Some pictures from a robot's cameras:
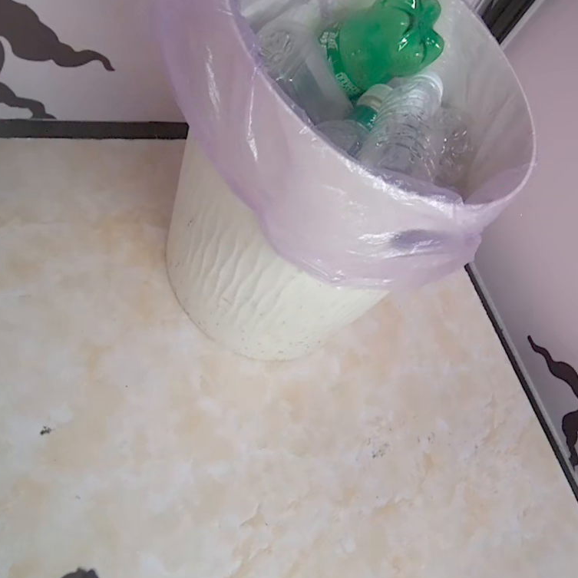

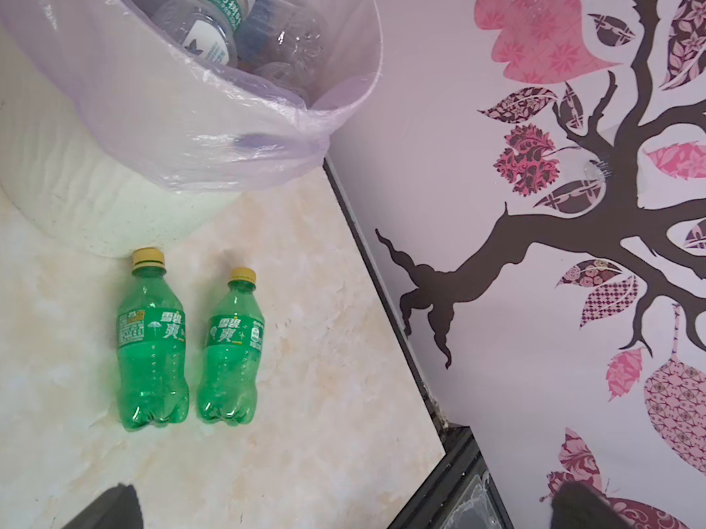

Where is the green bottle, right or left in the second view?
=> left
